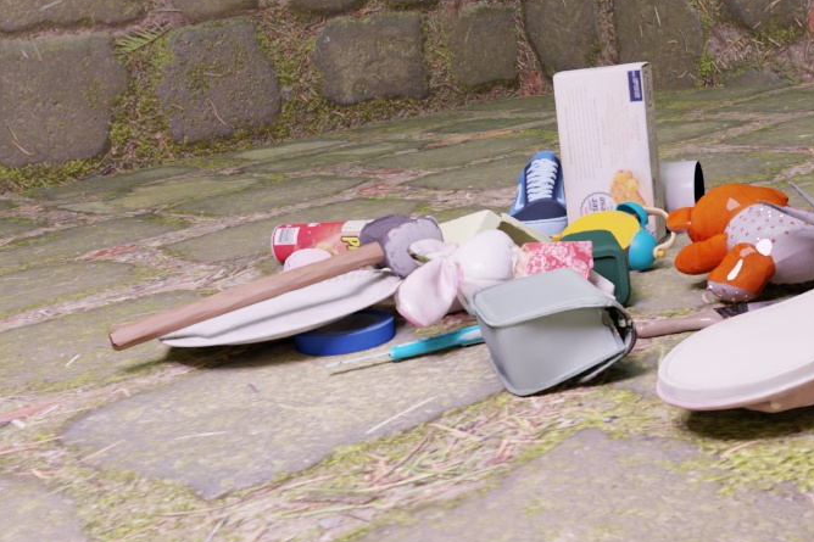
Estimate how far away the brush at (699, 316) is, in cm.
95.1
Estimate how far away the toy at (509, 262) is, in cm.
99.4
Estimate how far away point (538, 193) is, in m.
1.405
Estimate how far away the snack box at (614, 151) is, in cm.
129.4
